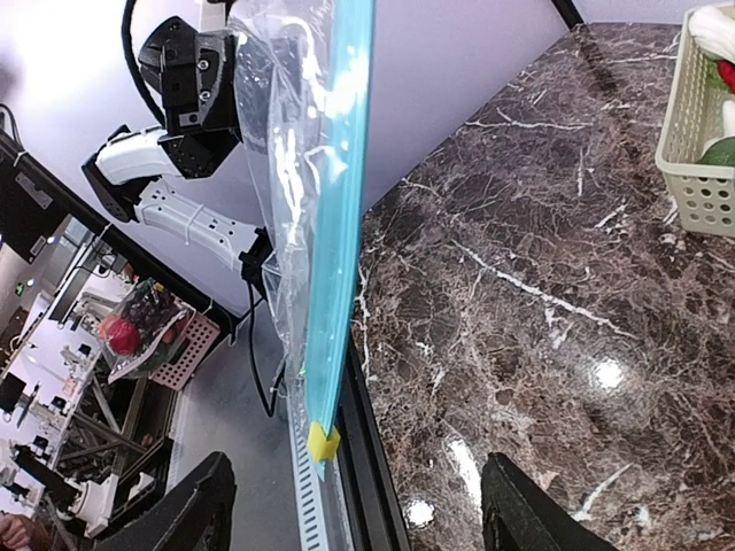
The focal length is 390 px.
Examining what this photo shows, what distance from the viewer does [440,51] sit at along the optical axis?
25.73 inches

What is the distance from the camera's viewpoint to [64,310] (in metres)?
0.86

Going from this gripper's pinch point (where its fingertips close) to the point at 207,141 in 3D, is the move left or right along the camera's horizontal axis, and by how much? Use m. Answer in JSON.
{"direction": "left", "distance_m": 0.141}

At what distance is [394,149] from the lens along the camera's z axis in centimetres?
72.9

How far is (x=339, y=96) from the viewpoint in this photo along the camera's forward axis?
8.7cm

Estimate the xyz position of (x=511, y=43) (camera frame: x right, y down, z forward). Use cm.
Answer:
(31.5, -47.4, 66.2)

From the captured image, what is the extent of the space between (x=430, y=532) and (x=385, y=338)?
0.24m

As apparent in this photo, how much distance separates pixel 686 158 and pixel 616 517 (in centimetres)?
28.6

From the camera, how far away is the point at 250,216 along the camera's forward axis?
732mm

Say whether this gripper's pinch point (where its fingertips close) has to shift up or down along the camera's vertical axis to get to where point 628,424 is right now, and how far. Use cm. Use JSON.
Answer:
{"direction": "down", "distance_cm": 5.0}

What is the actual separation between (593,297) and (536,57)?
639 millimetres

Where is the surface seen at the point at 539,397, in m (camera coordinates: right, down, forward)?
(0.146, 0.097, 0.282)

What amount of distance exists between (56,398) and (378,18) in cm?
375.0

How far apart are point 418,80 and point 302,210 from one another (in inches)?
26.64

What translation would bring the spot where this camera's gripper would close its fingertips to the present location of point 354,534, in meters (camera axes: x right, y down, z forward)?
(-0.003, 0.187, 0.218)

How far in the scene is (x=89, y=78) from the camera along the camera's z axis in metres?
0.55

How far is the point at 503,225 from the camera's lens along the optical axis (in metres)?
0.44

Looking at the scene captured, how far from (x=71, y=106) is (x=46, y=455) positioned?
10.433ft

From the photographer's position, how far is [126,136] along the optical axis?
428 millimetres

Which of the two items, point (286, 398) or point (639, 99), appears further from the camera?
point (286, 398)

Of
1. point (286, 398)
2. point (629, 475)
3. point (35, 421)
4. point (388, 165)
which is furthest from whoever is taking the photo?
point (35, 421)

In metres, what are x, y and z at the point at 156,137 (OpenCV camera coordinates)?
(-0.225, -0.156, 0.385)

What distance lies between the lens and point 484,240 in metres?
0.45

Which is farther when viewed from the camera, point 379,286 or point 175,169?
point 379,286

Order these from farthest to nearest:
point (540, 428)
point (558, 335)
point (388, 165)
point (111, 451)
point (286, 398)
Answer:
point (111, 451), point (388, 165), point (286, 398), point (558, 335), point (540, 428)

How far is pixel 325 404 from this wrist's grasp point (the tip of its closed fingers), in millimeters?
31

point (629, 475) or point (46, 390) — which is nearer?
point (629, 475)
